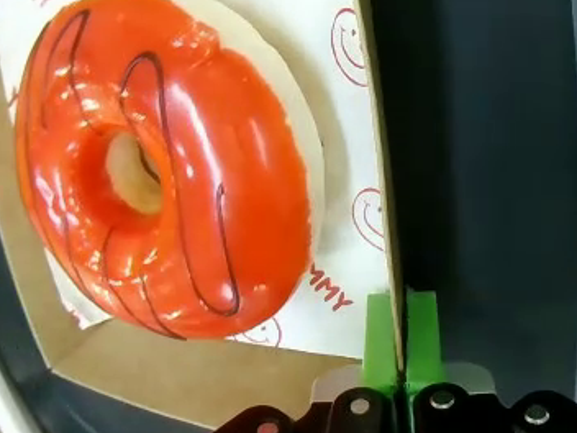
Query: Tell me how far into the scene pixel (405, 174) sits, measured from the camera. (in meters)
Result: Depth: 0.154 m.
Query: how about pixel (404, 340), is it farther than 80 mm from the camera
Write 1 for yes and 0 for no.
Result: 1
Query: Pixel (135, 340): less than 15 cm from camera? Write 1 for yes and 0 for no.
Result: 0
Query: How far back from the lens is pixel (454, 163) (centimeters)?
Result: 14.7 cm from the camera.
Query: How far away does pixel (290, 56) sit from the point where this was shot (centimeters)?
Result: It's roughly 14.2 cm from the lens.
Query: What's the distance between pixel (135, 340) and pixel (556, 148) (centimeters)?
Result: Approximately 15.5 cm.
